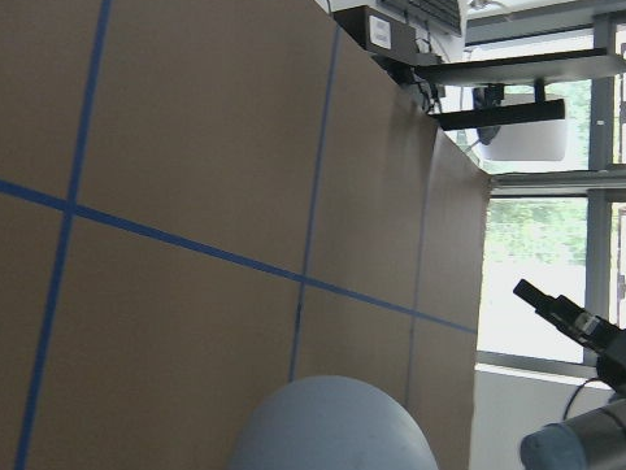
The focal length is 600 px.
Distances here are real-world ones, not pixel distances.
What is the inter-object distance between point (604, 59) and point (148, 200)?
848mm

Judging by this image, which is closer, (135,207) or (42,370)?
(42,370)

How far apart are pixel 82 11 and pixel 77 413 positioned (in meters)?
0.371

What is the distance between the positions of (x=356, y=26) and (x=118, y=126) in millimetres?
615

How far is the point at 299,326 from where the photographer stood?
847 millimetres

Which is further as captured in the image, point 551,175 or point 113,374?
point 551,175

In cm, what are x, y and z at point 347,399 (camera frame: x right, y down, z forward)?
(1.0, 4.8, 17.7)

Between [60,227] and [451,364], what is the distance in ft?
3.283

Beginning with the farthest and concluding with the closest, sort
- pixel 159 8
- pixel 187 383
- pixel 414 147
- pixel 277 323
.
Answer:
pixel 414 147
pixel 277 323
pixel 187 383
pixel 159 8

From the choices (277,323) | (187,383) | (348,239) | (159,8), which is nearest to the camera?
(159,8)

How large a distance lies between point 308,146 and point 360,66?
0.683ft

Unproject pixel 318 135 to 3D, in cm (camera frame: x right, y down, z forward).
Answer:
(0.8, -14.5, 88.0)

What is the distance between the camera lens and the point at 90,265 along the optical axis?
1.828ft

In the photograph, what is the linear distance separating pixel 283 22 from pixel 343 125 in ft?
0.639

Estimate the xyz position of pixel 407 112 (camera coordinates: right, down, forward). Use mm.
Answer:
(174, -228, 1126)

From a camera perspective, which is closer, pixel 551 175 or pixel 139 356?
pixel 139 356

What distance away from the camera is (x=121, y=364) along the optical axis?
23.17 inches

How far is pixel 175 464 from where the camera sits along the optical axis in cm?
65.2

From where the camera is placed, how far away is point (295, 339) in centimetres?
83.8

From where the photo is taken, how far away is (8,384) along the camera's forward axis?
0.491 metres

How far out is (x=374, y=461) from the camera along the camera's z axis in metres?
0.155

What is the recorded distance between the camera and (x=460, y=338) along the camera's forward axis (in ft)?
4.509

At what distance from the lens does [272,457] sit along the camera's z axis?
0.154 meters
